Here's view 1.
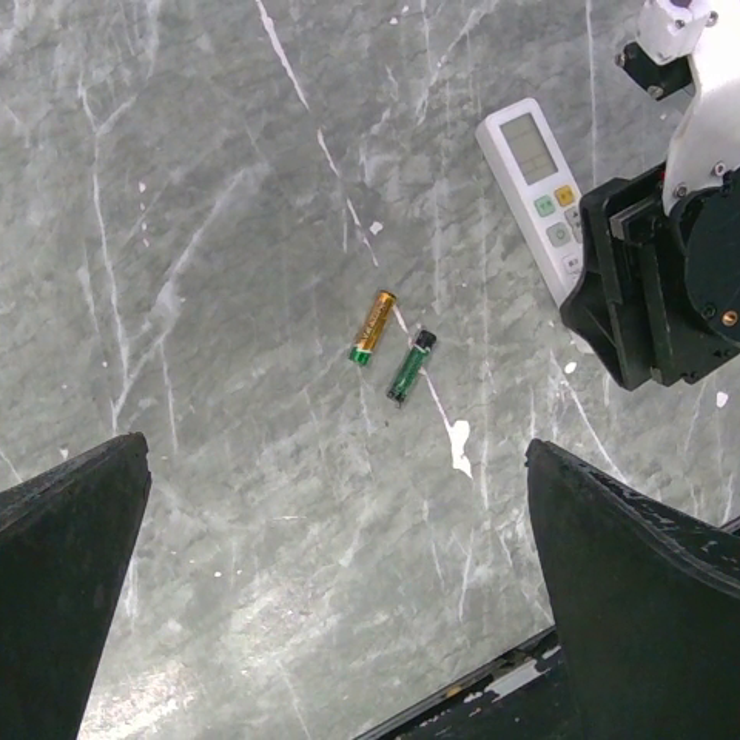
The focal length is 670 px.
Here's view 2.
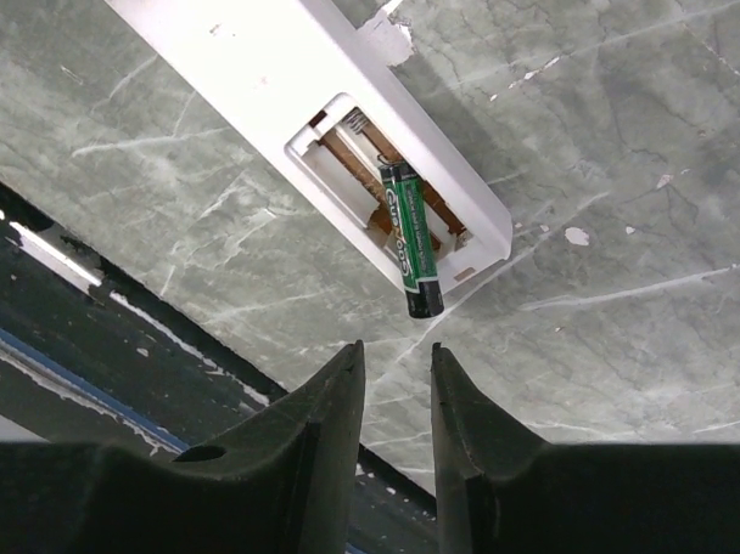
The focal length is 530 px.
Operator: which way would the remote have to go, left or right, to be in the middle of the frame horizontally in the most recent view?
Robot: Right.
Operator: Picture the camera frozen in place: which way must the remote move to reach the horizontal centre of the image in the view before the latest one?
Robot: Left.
